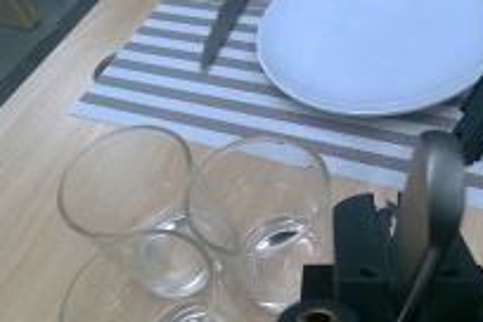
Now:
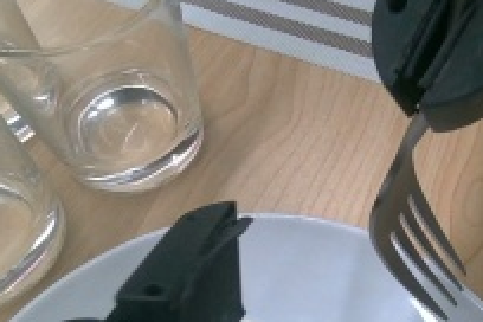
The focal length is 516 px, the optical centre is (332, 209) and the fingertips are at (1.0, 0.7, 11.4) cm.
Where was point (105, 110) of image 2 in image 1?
[264, 249]
